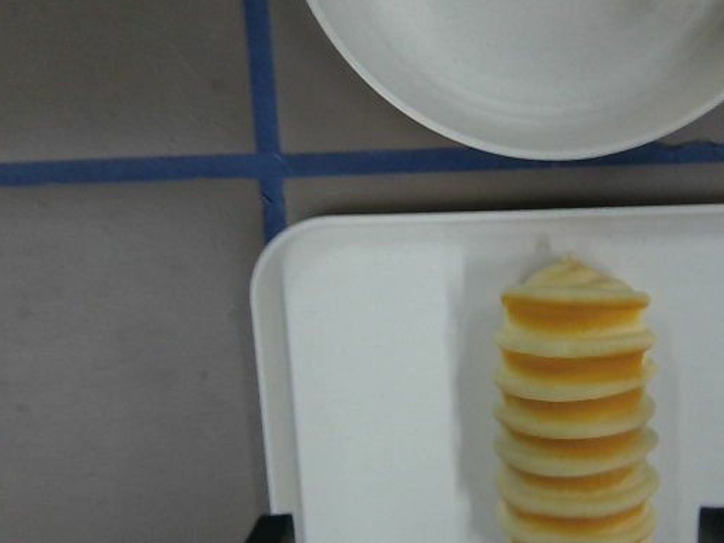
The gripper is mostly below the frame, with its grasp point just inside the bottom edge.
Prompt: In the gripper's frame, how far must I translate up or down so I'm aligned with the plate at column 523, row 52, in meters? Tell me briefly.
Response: You'd move 0.137m up.

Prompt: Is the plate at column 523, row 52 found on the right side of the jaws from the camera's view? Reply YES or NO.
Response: YES.

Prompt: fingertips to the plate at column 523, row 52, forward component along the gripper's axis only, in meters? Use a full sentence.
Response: Measured along the approach axis, the fingertips are short of the plate at column 523, row 52 by 0.113m.

